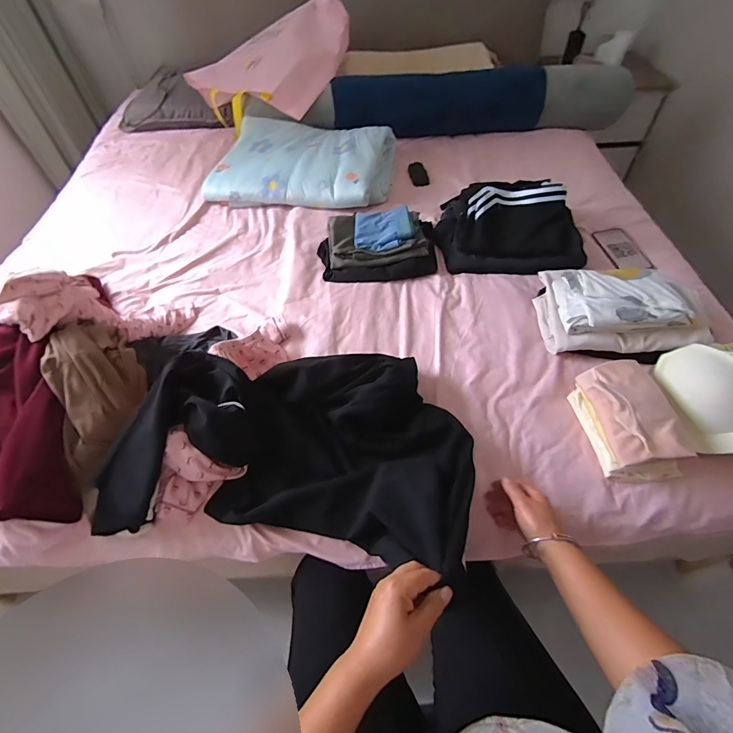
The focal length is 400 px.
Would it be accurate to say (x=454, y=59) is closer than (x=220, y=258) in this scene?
No

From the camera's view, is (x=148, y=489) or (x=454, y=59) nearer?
(x=148, y=489)

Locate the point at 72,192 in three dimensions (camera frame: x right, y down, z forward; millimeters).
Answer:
(-950, -562, 1286)

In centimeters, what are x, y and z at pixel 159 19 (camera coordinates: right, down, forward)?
(-78.2, -131.4, 150.8)

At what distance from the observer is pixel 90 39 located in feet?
5.808

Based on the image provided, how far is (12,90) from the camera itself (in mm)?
1515

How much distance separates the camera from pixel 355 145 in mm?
1153

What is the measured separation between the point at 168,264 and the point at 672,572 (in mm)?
1502

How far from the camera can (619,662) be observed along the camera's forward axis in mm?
414

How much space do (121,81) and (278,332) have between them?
194.1 centimetres

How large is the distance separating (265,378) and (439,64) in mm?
1559

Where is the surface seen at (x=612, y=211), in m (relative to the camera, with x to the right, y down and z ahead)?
(0.661, -0.416, 1.069)

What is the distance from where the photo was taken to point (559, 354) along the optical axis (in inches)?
31.01

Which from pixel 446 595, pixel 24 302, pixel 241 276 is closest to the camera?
pixel 446 595

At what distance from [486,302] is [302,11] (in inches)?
48.61

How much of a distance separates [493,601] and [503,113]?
1.428m

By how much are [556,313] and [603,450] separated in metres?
0.291

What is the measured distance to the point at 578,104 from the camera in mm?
1288

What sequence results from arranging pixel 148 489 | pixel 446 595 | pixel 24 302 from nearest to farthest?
pixel 446 595 < pixel 148 489 < pixel 24 302

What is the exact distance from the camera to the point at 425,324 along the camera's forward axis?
2.834 ft

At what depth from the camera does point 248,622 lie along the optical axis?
52.21 inches

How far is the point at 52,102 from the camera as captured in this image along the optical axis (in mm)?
1657

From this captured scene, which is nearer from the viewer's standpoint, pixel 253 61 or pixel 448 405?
pixel 448 405
